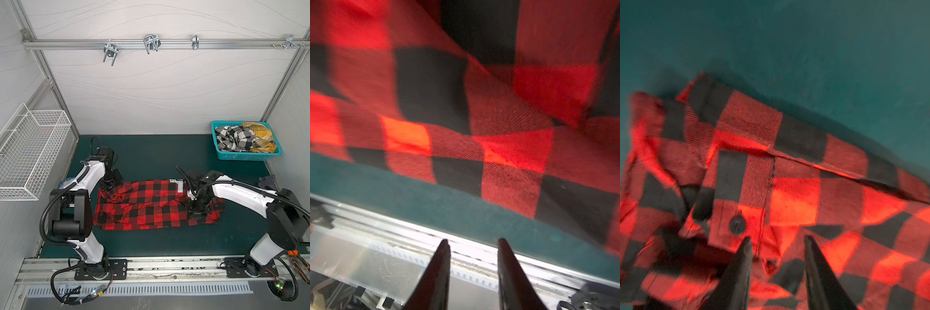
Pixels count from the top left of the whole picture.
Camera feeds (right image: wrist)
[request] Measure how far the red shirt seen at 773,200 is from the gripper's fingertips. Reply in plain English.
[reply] From the end effector fingertips to the red shirt seen at 773,200 it is 3.9 cm.
